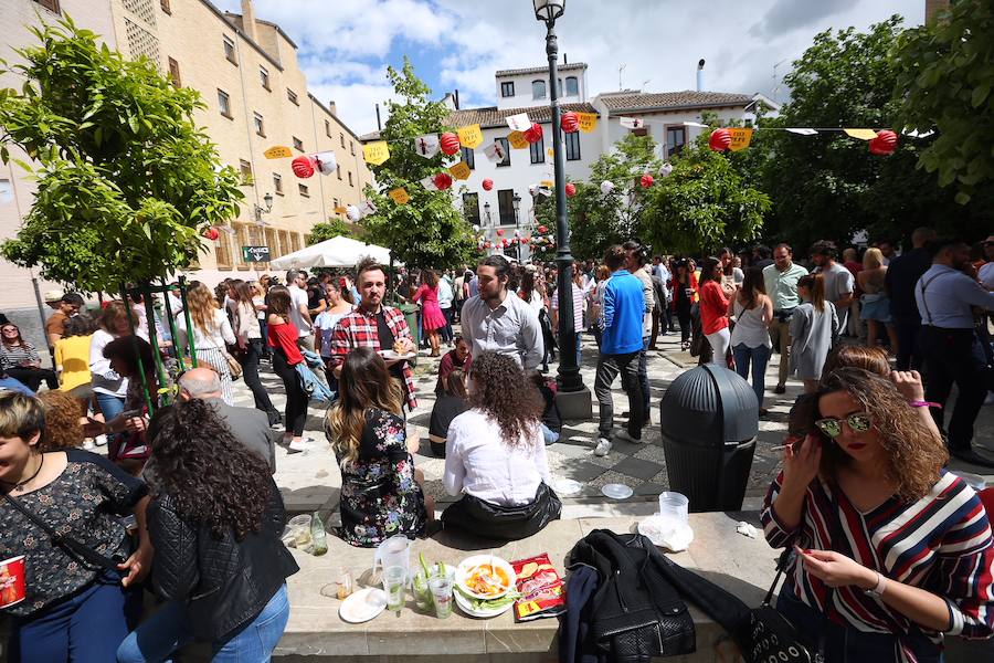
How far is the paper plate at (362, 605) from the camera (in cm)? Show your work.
Endpoints: (338, 614), (386, 596)
True size ≈ 25.4 cm
Size in pixels = sqrt((386 - 338)^2 + (614 - 596)^2) = 51 px
Focal length ≈ 480 px
Depth = focal length * true size / size in pixels = 480 * 25.4 / 51 = 239.1 cm
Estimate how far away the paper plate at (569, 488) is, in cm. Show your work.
Endpoints: (552, 485), (581, 491)
True size ≈ 25.9 cm
Size in pixels = sqrt((581 - 552)^2 + (491 - 485)^2) = 30 px
Depth = focal length * true size / size in pixels = 480 * 25.9 / 30 = 414.4 cm
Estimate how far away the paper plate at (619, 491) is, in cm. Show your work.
Endpoints: (601, 491), (633, 491)
True size ≈ 26.3 cm
Size in pixels = 633 - 601 = 32 px
Depth = focal length * true size / size in pixels = 480 * 26.3 / 32 = 394.5 cm
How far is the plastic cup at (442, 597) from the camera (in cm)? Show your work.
Endpoints: (439, 576), (442, 618)
True size ≈ 20.0 cm
Size in pixels = sqrt((442 - 439)^2 + (618 - 576)^2) = 42 px
Depth = focal length * true size / size in pixels = 480 * 20.0 / 42 = 228.6 cm
